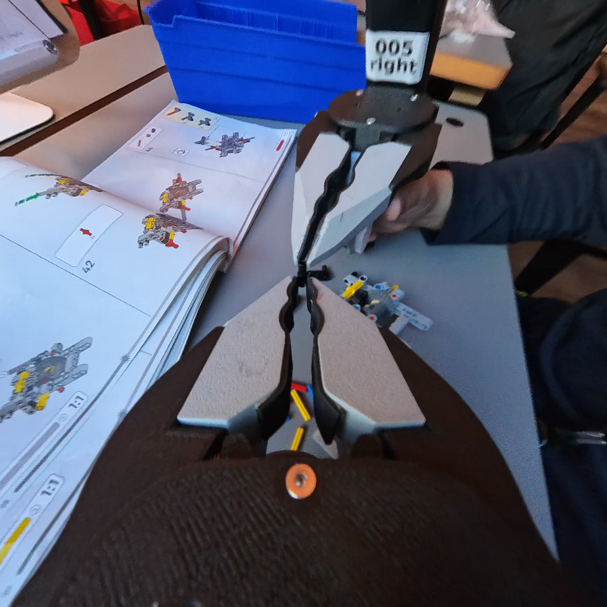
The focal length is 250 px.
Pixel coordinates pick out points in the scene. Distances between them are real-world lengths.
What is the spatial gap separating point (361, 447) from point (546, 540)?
0.691ft

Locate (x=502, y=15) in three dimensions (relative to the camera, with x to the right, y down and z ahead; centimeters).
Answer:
(62.3, -90.2, 79.9)

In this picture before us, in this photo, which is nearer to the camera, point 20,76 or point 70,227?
point 70,227

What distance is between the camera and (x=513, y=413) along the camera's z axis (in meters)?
0.203

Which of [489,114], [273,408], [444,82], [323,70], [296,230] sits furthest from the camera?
[489,114]

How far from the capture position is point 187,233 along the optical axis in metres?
0.212

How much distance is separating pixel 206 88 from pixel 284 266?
1.040 feet

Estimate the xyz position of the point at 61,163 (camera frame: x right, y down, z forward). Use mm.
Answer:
(-280, -162, 295)

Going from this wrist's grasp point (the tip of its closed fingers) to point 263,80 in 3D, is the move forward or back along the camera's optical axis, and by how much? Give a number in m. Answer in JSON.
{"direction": "forward", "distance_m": 0.203}

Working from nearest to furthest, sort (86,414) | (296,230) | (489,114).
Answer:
(296,230), (86,414), (489,114)

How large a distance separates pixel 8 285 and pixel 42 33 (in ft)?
0.992

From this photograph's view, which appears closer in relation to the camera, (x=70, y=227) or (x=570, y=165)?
(x=70, y=227)

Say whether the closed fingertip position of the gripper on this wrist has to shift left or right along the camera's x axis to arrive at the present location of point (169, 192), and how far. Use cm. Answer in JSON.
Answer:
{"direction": "left", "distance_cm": 14.9}

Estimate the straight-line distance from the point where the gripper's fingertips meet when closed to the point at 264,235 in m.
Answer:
0.142

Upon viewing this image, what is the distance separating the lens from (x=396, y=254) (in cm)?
28.0

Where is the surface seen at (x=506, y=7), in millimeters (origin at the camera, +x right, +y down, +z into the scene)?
(633, -922, 792)

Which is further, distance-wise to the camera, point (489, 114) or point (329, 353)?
point (489, 114)

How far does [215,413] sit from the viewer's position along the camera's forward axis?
66 mm

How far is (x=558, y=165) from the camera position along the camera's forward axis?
0.250 meters

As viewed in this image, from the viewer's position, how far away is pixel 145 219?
0.210m

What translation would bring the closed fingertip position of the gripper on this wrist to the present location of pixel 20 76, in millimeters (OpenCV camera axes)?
(-294, -221, 112)

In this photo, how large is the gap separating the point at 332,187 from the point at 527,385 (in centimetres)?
23.0

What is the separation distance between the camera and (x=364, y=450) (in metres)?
0.058

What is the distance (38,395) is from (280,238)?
0.741 feet

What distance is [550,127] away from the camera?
0.913 metres

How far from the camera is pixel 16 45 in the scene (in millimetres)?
265

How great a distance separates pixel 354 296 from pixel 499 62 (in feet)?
1.936
